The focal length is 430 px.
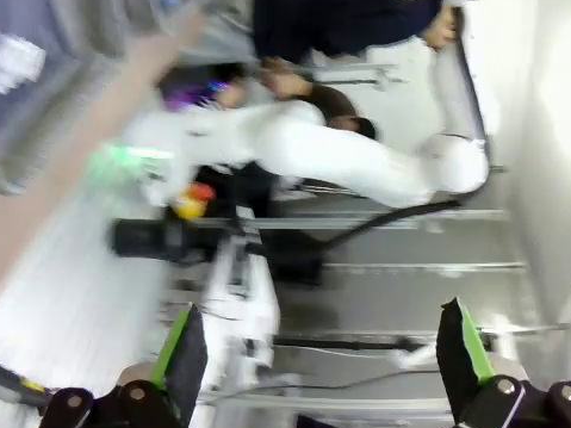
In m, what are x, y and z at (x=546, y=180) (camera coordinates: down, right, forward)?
(-0.265, 2.147, 3.108)

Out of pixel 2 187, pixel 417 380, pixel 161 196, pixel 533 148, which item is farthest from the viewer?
pixel 533 148

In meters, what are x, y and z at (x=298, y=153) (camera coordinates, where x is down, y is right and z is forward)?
(-0.107, 0.023, 0.760)

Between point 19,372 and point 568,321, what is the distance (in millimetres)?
3254

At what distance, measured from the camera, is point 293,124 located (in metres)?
0.777

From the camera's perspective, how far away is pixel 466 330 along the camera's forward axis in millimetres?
111

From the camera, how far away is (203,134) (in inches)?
33.04

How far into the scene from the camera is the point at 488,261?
3.346m

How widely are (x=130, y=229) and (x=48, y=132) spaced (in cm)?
44.9

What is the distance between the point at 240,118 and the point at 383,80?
2487mm

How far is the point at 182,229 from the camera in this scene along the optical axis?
1.073m

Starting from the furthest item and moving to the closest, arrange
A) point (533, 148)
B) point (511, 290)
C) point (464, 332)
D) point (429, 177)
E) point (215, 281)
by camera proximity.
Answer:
point (533, 148) → point (511, 290) → point (215, 281) → point (429, 177) → point (464, 332)

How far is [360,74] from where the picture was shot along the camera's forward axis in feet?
10.015

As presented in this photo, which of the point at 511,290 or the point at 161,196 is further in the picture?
the point at 511,290

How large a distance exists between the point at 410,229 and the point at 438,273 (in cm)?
53.4

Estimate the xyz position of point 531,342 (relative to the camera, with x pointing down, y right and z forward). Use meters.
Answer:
(0.979, 1.831, 2.783)

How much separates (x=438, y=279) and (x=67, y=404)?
3496 millimetres

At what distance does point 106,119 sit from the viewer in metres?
0.568

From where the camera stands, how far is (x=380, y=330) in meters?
3.073

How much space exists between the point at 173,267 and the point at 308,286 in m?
2.438

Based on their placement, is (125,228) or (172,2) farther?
(125,228)

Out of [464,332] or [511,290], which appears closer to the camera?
[464,332]

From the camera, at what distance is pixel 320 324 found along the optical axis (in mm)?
3196
